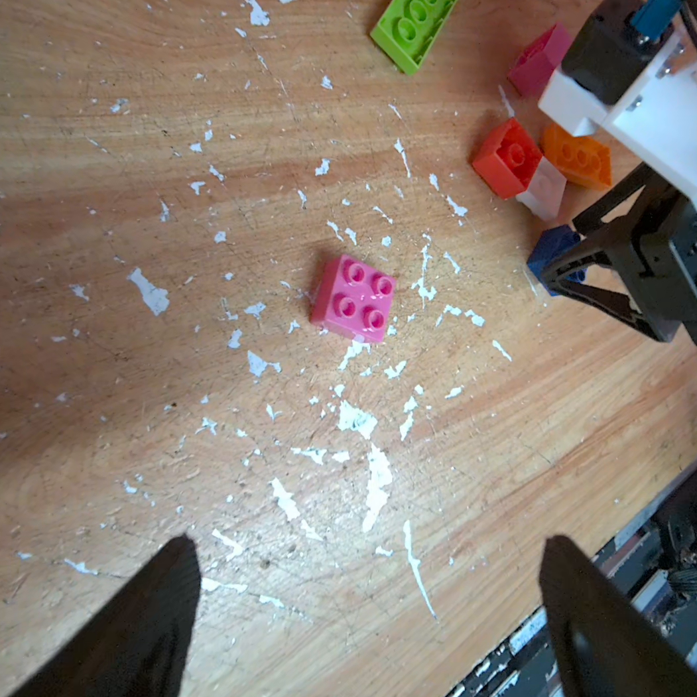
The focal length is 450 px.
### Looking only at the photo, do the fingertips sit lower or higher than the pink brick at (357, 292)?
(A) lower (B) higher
(A) lower

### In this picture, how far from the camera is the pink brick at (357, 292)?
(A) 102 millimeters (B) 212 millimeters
(B) 212 millimeters

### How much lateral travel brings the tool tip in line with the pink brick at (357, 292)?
Left by 4 millimeters

